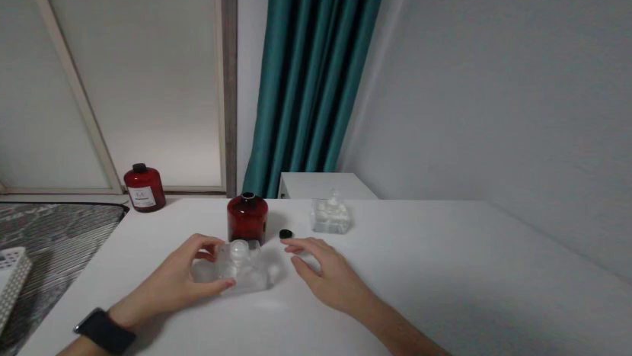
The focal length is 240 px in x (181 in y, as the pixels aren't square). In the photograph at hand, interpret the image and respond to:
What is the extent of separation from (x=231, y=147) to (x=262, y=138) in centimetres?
27.6

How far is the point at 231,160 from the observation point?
4.669 ft

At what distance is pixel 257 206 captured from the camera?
1.375 feet

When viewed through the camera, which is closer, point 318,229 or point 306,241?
point 306,241

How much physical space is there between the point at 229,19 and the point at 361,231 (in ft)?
3.816

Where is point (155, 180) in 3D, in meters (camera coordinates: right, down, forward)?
(-0.348, 0.011, 0.461)

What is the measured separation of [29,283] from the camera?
0.455 m

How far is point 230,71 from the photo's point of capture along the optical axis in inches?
40.18

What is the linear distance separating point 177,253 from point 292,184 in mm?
903

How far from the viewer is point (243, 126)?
1.199m

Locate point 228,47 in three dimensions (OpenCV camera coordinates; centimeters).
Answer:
(-38.1, -78.5, 95.0)

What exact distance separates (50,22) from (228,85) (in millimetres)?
840

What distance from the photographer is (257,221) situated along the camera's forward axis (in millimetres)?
429

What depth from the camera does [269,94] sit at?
103.4 cm

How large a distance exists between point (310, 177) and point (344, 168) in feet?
1.441

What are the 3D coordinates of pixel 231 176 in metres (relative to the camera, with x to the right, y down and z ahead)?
(-0.551, -0.007, 1.514)

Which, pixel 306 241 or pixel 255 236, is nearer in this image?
pixel 306 241

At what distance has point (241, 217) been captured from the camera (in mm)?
412

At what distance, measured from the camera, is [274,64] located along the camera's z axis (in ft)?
3.095

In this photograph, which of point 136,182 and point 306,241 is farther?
point 136,182

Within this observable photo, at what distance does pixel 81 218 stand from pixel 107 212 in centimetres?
8.0
